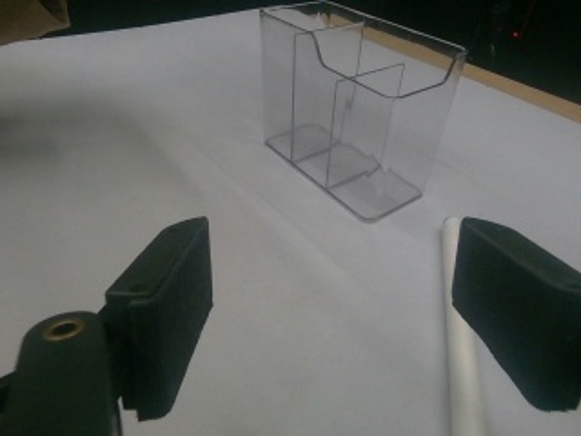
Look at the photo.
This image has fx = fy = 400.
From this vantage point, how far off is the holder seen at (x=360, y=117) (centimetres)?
22.1 centimetres.

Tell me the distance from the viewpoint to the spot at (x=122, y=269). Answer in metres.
Roughly 0.220 metres from the viewpoint.

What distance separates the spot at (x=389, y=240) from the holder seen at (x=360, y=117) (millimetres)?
Approximately 79 millimetres.

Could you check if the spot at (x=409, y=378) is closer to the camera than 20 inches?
yes

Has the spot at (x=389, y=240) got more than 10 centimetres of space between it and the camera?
yes

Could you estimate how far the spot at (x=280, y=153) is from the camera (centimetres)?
31.3 centimetres.

